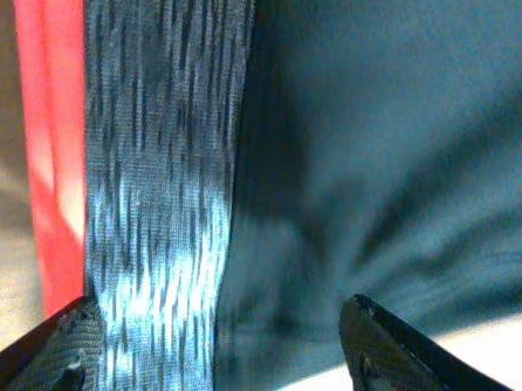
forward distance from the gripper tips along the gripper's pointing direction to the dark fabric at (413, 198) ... 48 millimetres
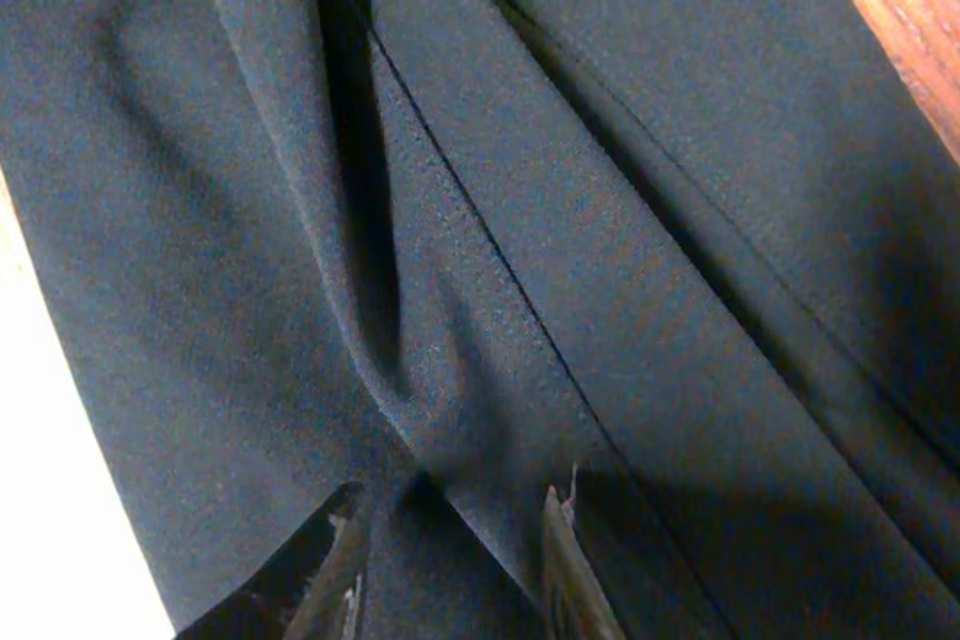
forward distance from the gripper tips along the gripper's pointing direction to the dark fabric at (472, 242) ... 31 millimetres
